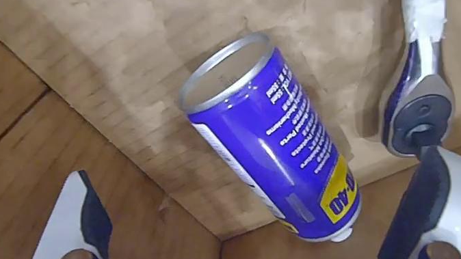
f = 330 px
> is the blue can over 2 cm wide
Yes.
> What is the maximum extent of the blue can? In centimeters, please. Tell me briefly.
I make the blue can about 10.4 cm.
